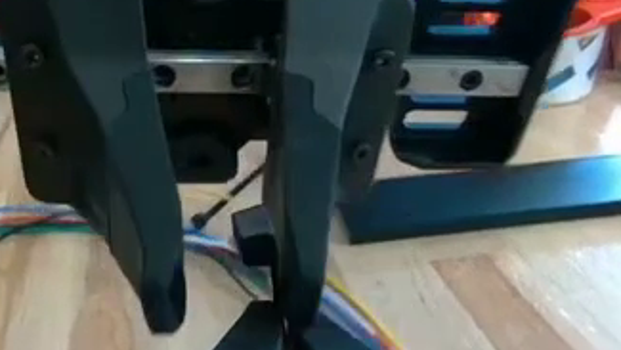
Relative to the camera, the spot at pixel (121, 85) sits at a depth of 11.9 cm.
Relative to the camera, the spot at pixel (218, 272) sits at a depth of 30.7 cm.
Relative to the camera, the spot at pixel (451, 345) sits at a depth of 26.5 cm.
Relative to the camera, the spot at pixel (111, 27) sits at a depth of 12.4 cm.
